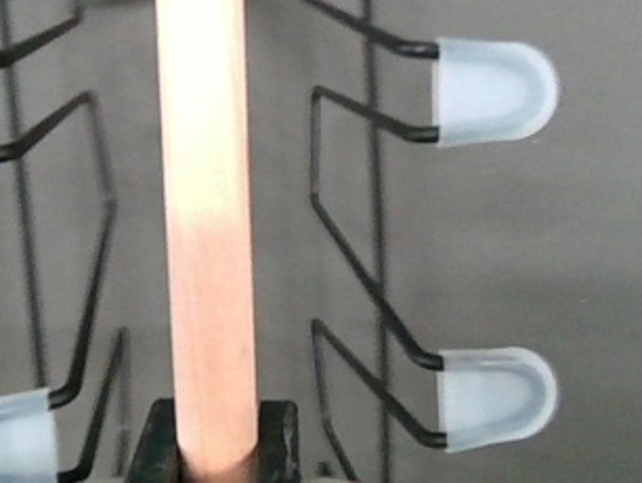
From where this photo was taken, how far away is the point at [372, 257]? 0.360 meters
Measure the point at [619, 326] to the point at [582, 5], straight line. 0.145 meters
Nearer to camera: the point at [634, 156], or the point at [13, 47]? The point at [13, 47]
What's the straight distance from the point at [372, 257] over to the point at [634, 156]? 0.125 meters
